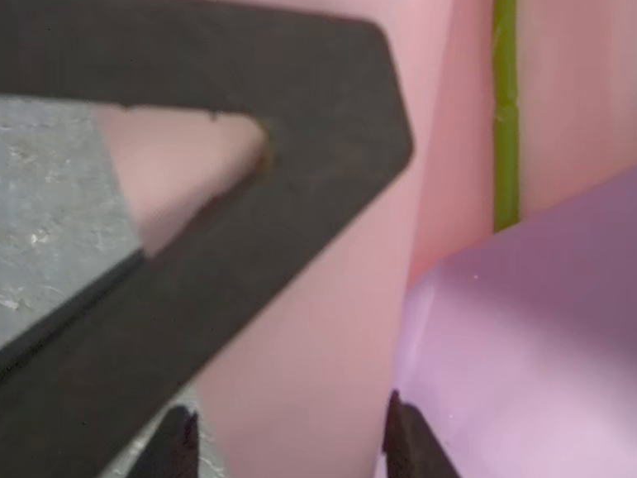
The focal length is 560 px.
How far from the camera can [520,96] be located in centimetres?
13.4

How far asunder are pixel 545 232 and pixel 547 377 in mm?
33

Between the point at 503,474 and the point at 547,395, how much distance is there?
0.02 meters

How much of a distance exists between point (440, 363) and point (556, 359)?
2.9 centimetres

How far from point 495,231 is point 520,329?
0.02m

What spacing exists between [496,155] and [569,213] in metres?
0.02

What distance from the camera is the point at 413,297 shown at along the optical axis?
0.523 ft

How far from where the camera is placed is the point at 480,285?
14.9 cm

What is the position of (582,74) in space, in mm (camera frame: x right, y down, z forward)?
(60, -36, 126)

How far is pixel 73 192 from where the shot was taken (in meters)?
0.24

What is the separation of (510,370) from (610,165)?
53 millimetres

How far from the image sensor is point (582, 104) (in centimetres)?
12.8

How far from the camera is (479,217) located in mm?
145

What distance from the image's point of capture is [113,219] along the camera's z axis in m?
0.23

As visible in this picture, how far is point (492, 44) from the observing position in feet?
0.44

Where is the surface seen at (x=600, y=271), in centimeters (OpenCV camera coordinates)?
(6.3, 0.6, 13.4)

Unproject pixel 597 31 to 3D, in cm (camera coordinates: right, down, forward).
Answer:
(6.3, -4.4, 12.3)

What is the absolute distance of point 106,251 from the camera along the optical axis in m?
0.23
